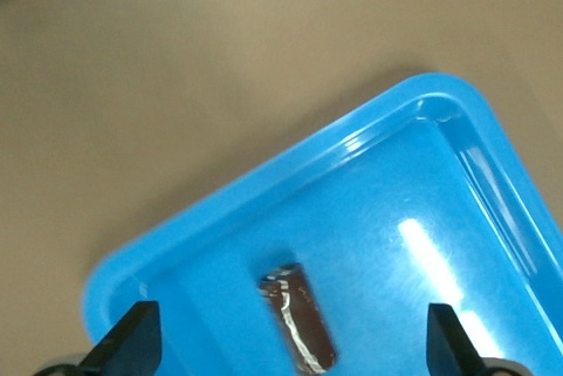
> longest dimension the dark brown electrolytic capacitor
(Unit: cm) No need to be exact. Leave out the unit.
7
